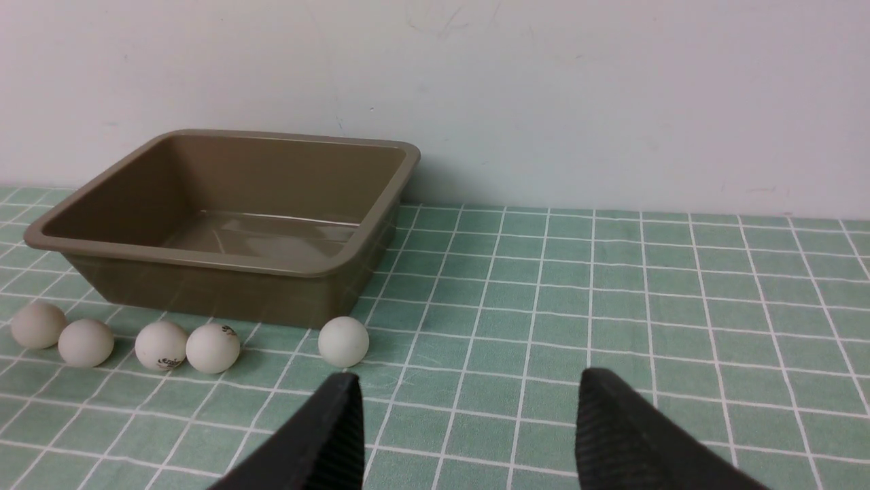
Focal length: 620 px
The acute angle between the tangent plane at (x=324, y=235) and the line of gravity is 90 deg.
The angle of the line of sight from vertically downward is 56 deg.
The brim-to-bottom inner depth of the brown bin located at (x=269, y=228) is 0.091m.
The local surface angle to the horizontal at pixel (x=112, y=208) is 83 deg.
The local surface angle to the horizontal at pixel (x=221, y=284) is 76 deg.
